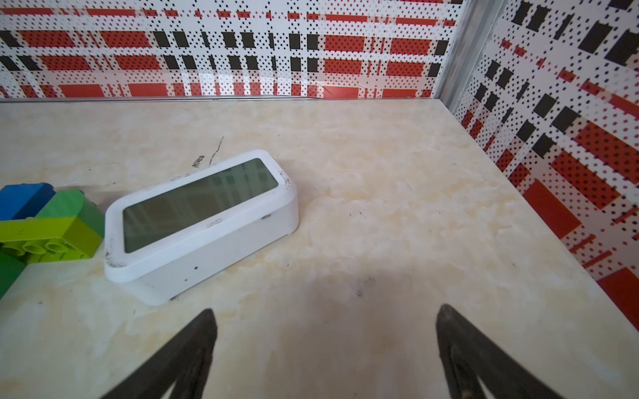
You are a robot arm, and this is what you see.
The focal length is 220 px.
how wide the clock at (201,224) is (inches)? The clock at (201,224): about 3 inches.
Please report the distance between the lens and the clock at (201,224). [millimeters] It's roughly 156 millimeters from the lens.
